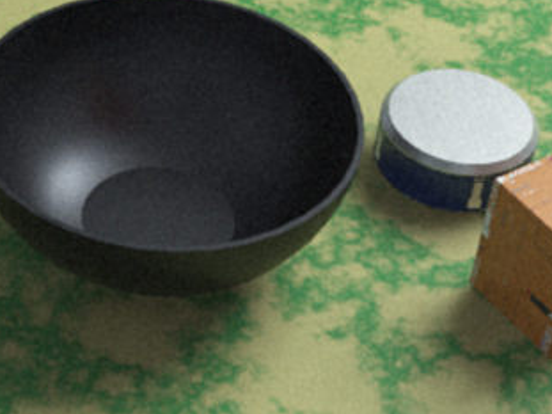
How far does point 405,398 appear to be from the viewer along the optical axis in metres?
0.868

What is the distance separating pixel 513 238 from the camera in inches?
34.90

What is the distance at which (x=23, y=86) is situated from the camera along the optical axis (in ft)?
3.074

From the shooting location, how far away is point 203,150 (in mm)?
971

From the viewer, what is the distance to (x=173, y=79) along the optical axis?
3.198 ft

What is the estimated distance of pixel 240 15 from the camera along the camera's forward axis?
956 mm
